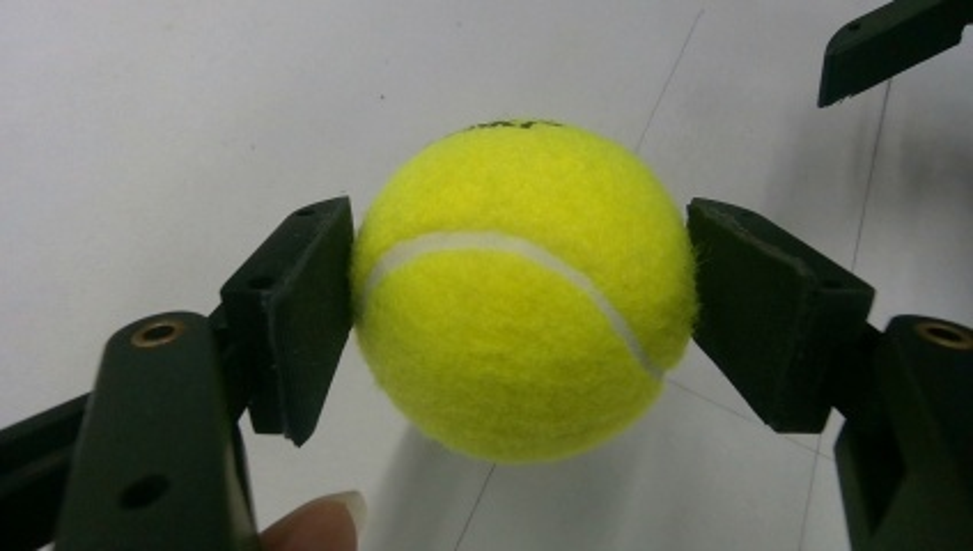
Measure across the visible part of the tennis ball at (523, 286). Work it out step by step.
Real span ≈ 5.2 cm
Edges: (511, 121), (537, 460)
Span in pixels = √((537 − 511)² + (460 − 121)²) = 340 px
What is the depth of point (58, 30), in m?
0.218
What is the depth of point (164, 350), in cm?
6.6
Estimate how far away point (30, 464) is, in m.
0.061
